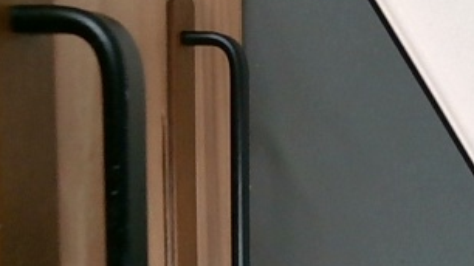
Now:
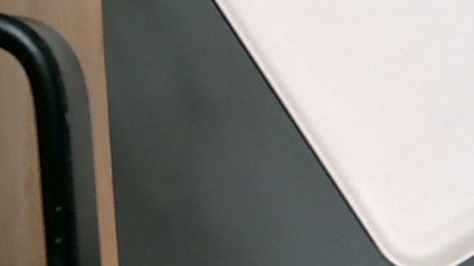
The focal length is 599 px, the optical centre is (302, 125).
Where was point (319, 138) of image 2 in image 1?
[469, 139]
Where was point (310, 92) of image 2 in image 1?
[463, 94]
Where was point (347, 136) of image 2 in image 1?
out of view
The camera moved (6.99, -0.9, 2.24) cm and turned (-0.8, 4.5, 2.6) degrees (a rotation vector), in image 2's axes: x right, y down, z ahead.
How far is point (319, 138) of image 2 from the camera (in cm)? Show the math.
Match in image 1: (469, 139)
Lens distortion: small
With the camera's turn undone = (469, 139) rotated by (0.8, -4.5, -2.6) degrees = (420, 124)
Shift in x = 420 − 319 = 101 px
Pixels from centre = 420 − 302 = 118 px
Depth = (focal length × move right − pixels from centre × move ahead) / shift = (599 × 6.99 − 118 × 2.24) / 101 = (4187.01 − 264.32) / 101 = 3922.69 / 101 = 38.8 cm
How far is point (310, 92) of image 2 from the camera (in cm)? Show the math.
Match in image 1: (463, 94)
Lens distortion: small
With the camera's turn undone = (463, 94) rotated by (0.8, -4.5, -2.6) degrees = (412, 80)
Shift in x = 412 − 310 = 102 px
Pixels from centre = 412 − 302 = 110 px
Depth = (focal length × move right − pixels from centre × move ahead) / shift = (599 × 6.99 − 110 × 2.24) / 102 = (4187.01 − 246.4) / 102 = 3940.61 / 102 = 38.6 cm
